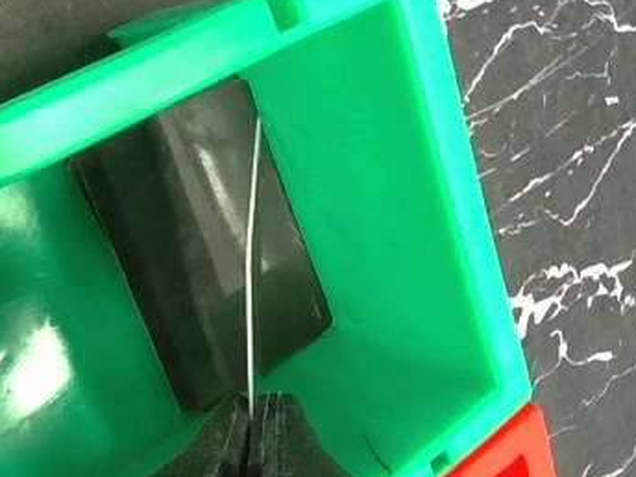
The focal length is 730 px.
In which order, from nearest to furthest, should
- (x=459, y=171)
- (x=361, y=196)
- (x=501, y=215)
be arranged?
(x=459, y=171), (x=361, y=196), (x=501, y=215)

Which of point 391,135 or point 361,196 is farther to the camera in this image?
point 361,196

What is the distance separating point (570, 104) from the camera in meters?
0.30

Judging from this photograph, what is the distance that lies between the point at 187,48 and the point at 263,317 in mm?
115

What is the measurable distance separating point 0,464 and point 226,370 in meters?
0.07

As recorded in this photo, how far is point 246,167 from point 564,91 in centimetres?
15.1

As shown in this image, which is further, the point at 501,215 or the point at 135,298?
the point at 501,215

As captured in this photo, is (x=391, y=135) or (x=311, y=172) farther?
(x=311, y=172)

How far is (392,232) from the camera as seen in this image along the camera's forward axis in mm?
187

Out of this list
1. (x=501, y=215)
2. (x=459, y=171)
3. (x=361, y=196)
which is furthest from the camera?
(x=501, y=215)

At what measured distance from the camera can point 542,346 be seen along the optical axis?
31.8 centimetres

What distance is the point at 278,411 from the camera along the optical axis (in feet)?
0.42

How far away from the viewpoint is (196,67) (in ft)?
0.41

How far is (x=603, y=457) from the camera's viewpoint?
359mm

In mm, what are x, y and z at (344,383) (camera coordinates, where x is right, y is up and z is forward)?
(8, -42, 210)

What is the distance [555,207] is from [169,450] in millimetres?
189

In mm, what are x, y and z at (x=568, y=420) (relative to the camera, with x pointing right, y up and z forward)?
(118, -85, 337)

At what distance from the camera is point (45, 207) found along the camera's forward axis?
0.19m

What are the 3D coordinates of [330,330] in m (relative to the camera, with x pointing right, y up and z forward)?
(0.004, -0.030, 0.238)

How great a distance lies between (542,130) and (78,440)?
20.9 cm

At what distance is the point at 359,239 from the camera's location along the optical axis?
20.3cm

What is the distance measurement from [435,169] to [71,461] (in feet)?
0.43

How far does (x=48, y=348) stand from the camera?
0.635 feet
